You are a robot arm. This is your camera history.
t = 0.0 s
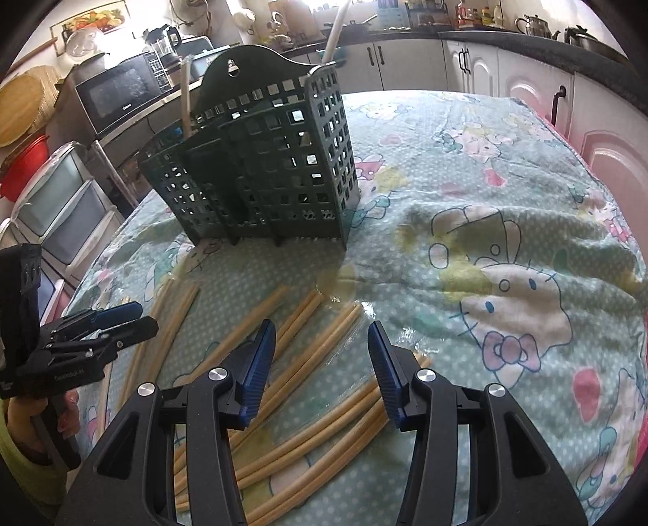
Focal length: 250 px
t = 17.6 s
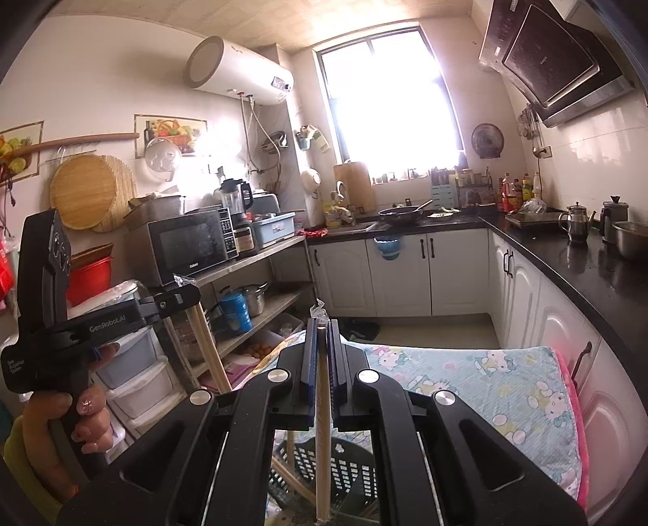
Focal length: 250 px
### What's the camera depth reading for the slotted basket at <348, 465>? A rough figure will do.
9 inches

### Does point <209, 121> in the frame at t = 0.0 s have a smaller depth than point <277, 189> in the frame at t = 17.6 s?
yes

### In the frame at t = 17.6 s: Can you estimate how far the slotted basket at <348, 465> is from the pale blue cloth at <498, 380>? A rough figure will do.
15 inches

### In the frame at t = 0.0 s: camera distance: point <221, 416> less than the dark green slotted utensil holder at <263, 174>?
yes

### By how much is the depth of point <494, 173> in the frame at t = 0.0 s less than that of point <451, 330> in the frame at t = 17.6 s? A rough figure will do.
49 inches

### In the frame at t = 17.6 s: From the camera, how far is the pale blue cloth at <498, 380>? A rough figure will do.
15 inches

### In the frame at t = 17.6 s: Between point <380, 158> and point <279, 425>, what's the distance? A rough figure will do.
89 inches

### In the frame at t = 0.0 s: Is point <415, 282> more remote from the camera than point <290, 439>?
yes

